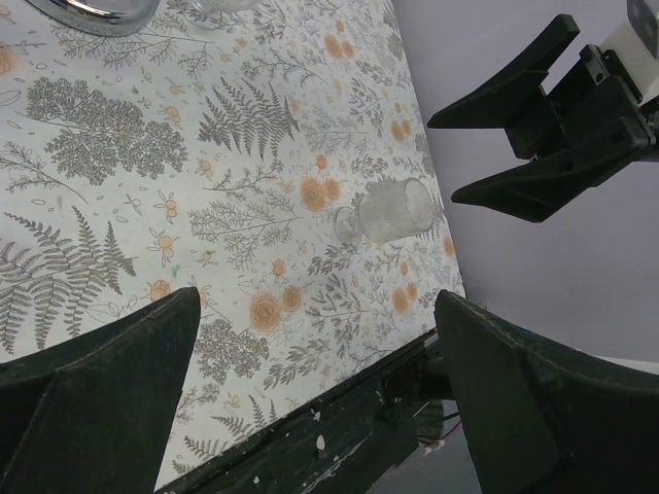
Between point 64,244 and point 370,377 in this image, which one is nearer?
point 64,244

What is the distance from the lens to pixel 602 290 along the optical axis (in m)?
0.688

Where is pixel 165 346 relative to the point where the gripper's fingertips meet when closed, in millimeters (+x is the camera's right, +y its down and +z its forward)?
(-44, 10, -32)

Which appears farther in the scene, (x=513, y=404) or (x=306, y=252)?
(x=306, y=252)

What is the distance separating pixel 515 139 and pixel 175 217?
1.039ft

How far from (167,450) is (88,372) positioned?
0.975 feet

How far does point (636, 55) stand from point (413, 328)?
44.6 centimetres

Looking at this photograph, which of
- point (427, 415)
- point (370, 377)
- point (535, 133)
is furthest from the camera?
point (427, 415)

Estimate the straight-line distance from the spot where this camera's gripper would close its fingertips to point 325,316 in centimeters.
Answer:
34.9

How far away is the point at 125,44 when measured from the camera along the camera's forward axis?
36.9 cm

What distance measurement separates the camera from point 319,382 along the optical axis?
1.525 feet

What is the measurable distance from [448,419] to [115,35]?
0.670 meters

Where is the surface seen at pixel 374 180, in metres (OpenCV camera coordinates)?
(0.082, -0.109, 0.629)

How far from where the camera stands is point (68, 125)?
321mm

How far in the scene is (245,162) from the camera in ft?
1.467

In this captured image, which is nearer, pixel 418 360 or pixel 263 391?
pixel 263 391

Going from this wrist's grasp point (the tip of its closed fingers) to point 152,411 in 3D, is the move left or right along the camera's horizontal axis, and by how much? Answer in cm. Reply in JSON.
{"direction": "left", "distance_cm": 4.4}

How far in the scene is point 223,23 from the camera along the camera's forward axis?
46.4 centimetres

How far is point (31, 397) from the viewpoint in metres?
0.063

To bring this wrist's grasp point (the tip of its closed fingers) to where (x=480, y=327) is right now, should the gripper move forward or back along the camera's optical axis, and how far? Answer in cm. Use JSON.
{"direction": "back", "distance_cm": 4.1}

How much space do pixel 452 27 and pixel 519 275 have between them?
1.651 ft

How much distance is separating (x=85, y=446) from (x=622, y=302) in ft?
2.668

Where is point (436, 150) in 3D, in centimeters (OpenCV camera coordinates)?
(23.6, -20.6, 83.1)

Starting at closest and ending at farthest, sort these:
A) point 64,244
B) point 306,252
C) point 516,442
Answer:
point 516,442, point 64,244, point 306,252

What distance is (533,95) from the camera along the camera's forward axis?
33.6 cm

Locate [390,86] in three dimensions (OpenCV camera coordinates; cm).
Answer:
(12.6, -29.7, 73.0)

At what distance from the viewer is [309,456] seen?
1.433 feet
